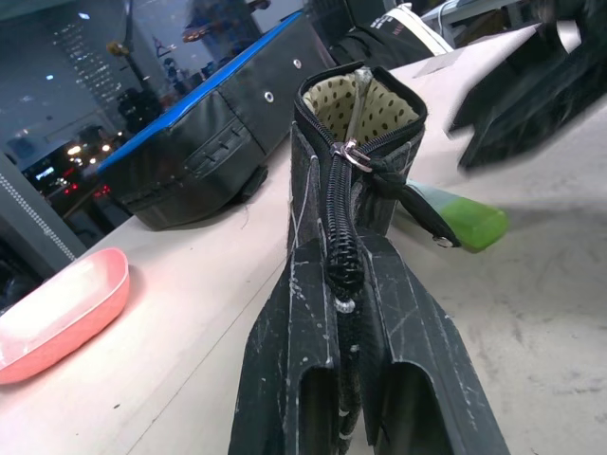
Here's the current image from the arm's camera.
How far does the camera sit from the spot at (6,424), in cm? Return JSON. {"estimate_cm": 27.3}
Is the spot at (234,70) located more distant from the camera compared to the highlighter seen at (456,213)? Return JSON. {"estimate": true}
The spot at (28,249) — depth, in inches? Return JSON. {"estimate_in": 29.1}
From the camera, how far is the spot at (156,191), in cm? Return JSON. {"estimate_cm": 42.4}
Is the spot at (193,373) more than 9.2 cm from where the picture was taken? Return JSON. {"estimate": true}
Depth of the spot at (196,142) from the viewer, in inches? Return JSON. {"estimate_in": 14.9}
